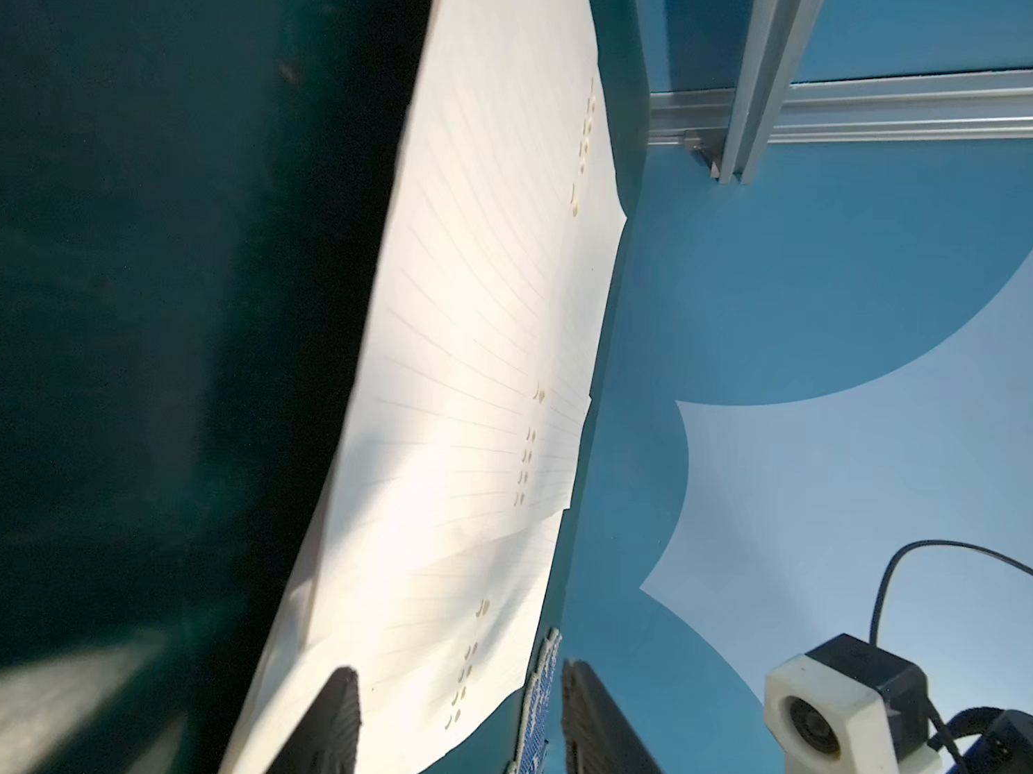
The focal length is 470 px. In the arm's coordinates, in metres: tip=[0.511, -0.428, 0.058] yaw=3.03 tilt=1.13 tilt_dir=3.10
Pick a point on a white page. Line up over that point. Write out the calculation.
White page: at (451, 480)
Where the gripper would land: (334, 605)
Gap right in the image ≈ 0.054 m
Gap up in the image ≈ 0.001 m
Image right, in the arm's axes = (cos(yaw), sin(yaw)) = (cos(3.03), sin(3.03)) = (-0.994, 0.111)
Image up, in the arm's axes = (-sin(yaw), cos(yaw)) = (-0.111, -0.994)
Move = gap right × image right + gap up × image up = 0.054 × (-0.994, 0.111) + 0.001 × (-0.111, -0.994) = (-0.054, 0.005) m
Target = tip + move = (0.511, -0.428) + (-0.054, 0.005) = (0.457, -0.423) m
Length of the move = √((-0.054)² + 0.005²) = 0.054 m
Already lined up (within 0.02 m)? 0.054 ≥ 0.02, so no
